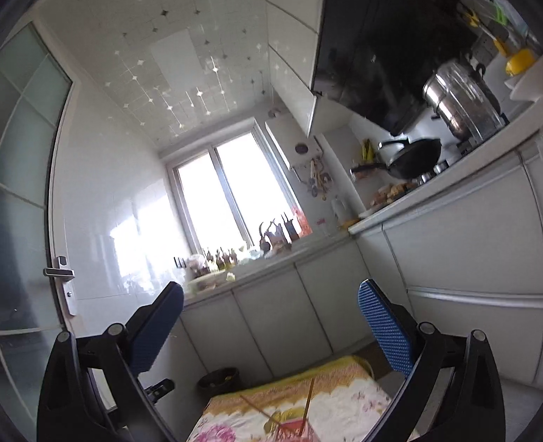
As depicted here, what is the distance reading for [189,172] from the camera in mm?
2181

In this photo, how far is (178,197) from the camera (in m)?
2.077

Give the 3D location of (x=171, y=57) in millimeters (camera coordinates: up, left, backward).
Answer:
(1149, 702, -1085)

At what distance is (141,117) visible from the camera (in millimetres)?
1515

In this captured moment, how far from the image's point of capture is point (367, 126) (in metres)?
1.449

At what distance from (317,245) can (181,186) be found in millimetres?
1585

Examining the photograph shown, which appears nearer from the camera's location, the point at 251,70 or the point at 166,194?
the point at 251,70

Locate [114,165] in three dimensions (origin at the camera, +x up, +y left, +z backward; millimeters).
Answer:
(354, 1007, -1092)

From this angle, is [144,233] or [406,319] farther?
[144,233]

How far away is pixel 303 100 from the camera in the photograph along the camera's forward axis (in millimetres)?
1379

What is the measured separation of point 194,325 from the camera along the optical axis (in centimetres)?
119.1

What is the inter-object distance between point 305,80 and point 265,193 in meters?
1.111

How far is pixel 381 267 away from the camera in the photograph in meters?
1.035

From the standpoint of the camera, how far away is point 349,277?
1223 millimetres

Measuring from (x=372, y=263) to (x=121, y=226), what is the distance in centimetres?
143.1

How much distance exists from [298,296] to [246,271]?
2.231ft

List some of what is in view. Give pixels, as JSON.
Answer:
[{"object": "chopsticks", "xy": [307, 404]}, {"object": "handle", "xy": [59, 272]}]

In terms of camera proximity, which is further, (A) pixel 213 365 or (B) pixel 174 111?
(B) pixel 174 111
